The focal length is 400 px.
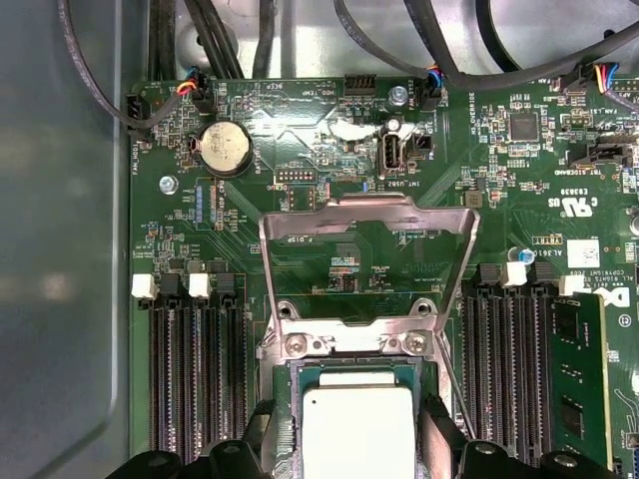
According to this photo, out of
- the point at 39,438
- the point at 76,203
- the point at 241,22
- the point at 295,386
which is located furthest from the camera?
the point at 241,22

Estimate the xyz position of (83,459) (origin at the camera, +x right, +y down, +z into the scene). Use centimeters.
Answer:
(-7.8, 7.1, 13.0)

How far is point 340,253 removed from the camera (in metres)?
0.160

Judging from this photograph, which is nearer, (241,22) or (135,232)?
(135,232)

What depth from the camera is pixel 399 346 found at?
5.99 inches

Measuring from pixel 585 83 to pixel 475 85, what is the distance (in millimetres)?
44

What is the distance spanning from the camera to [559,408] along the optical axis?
14.7 cm

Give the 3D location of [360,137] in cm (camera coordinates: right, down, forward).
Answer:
(1.8, -4.4, 16.2)

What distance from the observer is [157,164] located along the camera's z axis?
0.161m

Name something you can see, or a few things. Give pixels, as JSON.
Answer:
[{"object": "cpu cover", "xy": [364, 211]}]

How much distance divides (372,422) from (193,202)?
0.363 feet

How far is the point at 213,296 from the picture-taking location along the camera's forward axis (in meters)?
0.153

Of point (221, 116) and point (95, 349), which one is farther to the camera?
point (221, 116)

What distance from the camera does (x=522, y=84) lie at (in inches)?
6.43

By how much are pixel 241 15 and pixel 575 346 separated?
0.645 feet

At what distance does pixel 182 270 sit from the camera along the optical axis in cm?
15.9

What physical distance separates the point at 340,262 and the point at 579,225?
0.099 m

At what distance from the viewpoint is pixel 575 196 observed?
0.529 feet
